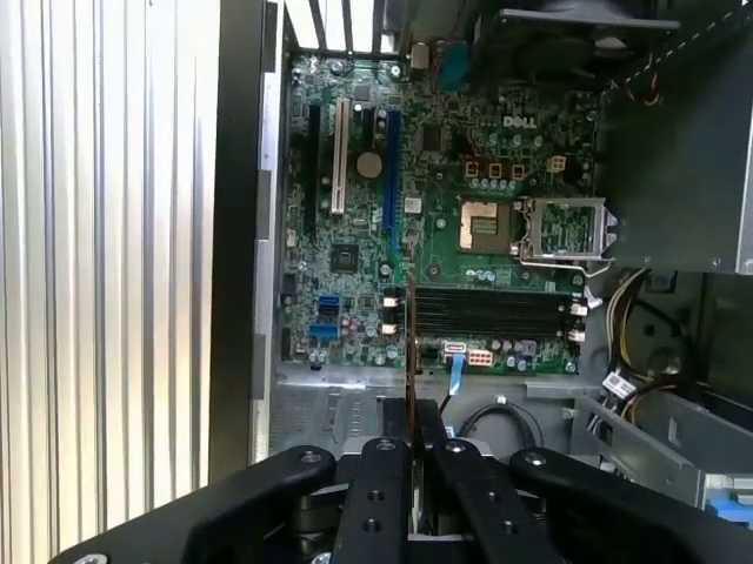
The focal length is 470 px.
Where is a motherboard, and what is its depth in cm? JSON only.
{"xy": [448, 205], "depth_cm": 37.2}
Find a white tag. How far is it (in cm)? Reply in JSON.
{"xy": [613, 382], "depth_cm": 36.4}
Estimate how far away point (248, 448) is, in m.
0.222
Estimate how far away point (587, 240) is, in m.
0.369
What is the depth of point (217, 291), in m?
0.214
